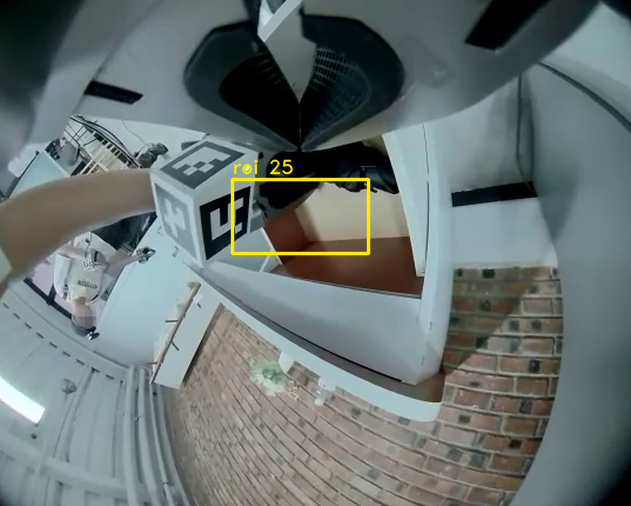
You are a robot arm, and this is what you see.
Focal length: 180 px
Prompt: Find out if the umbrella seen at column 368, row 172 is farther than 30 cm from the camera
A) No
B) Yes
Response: A

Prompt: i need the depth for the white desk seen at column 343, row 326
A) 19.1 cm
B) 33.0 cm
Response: A

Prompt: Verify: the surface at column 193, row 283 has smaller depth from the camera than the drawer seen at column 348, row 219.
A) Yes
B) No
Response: B

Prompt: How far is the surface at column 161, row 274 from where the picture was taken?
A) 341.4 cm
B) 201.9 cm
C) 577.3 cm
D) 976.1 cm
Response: B

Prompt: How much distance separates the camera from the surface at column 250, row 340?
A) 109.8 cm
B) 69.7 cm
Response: A

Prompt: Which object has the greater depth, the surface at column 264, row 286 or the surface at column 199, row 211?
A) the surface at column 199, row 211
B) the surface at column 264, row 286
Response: B

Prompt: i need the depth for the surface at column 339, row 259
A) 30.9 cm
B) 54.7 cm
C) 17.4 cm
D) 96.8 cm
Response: A

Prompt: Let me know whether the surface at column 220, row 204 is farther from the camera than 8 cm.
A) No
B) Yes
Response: B

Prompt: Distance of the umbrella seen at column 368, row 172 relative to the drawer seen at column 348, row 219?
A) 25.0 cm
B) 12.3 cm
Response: B

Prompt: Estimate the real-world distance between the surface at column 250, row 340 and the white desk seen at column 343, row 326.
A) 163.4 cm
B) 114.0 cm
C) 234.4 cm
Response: B

